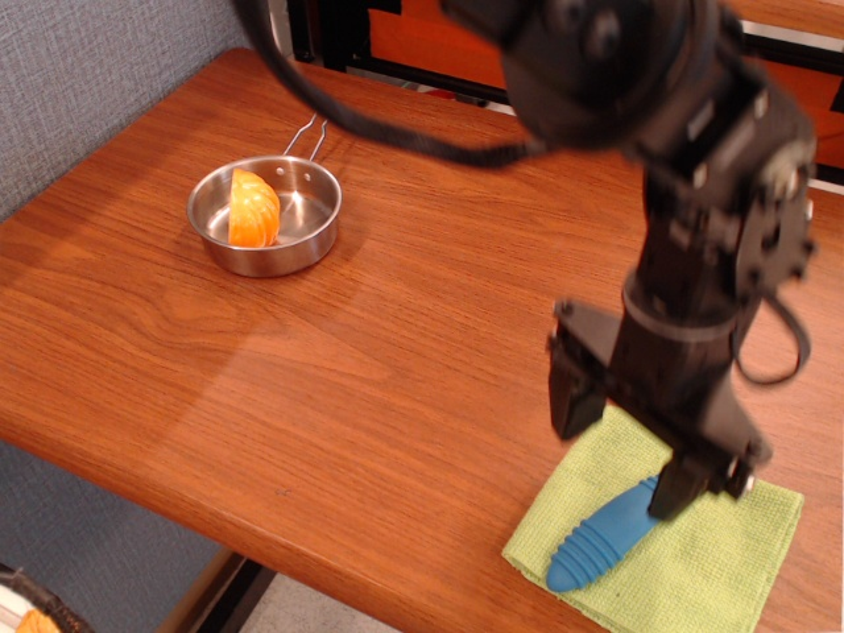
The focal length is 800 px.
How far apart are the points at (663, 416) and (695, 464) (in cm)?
2.6
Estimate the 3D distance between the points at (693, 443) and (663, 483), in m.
0.020
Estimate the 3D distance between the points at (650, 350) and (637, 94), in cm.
14.6
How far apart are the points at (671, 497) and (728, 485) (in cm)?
2.5
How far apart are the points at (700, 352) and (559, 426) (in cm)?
9.4
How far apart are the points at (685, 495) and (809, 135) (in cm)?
15.1
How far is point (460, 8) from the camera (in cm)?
15.6
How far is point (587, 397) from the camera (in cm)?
35.4
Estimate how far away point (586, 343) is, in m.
0.326
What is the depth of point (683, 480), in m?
0.308
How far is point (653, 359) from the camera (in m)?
0.293
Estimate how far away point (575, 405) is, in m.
0.350
